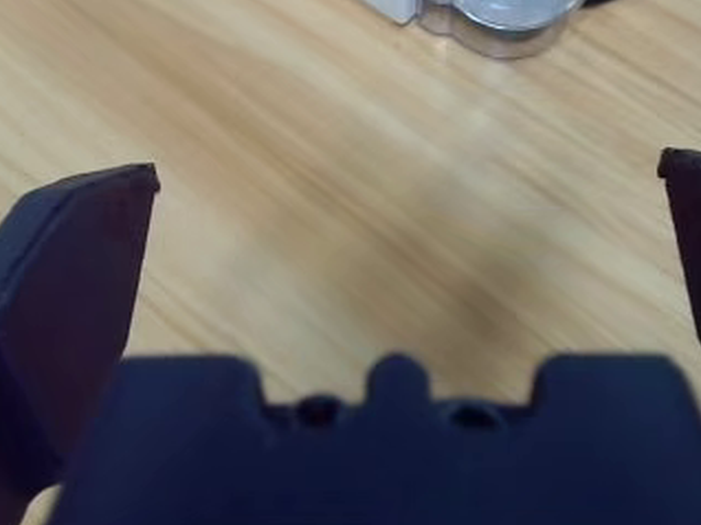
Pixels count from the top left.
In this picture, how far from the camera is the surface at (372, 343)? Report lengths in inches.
11.0 in.
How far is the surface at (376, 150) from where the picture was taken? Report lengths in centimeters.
Looks like 30.4 cm.
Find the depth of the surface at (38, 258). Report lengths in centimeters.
Maybe 8.6 cm.
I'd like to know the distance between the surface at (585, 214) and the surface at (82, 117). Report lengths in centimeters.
It's about 24.3 cm.
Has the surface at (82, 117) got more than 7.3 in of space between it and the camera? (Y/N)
Y
